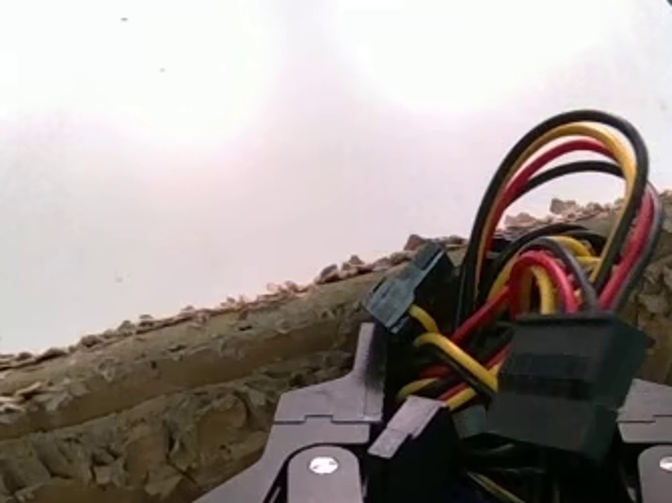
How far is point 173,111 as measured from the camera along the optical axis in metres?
0.658

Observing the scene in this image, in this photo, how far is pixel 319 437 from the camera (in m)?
0.123

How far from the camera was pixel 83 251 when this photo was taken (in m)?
0.569

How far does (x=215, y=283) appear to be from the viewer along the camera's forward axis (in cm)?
54.2

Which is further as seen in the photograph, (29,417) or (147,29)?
(147,29)

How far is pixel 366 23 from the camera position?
716 mm

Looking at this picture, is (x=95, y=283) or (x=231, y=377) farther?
(x=95, y=283)

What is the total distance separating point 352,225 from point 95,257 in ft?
0.529

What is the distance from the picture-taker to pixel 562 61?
0.664m

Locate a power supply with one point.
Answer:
[552,391]

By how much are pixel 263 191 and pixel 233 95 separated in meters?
0.106

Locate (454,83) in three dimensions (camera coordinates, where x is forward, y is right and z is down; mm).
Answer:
(657, 89, -123)

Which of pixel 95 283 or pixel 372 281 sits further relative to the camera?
pixel 95 283

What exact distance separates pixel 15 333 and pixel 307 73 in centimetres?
28.8

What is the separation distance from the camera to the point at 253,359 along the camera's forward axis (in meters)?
0.164

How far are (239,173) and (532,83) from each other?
0.740 ft

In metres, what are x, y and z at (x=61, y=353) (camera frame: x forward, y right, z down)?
(0.161, -0.049, 0.019)

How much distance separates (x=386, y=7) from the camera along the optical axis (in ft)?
2.390
